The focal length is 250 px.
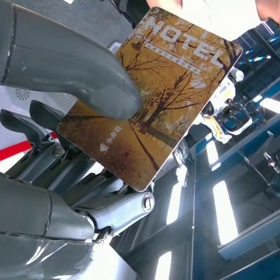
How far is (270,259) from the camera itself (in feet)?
6.46

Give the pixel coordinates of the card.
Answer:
(165, 87)

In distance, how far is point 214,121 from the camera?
2165 millimetres

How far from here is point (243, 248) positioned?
243.5 cm

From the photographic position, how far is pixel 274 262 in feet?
6.43

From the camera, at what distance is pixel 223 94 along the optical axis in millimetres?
2062
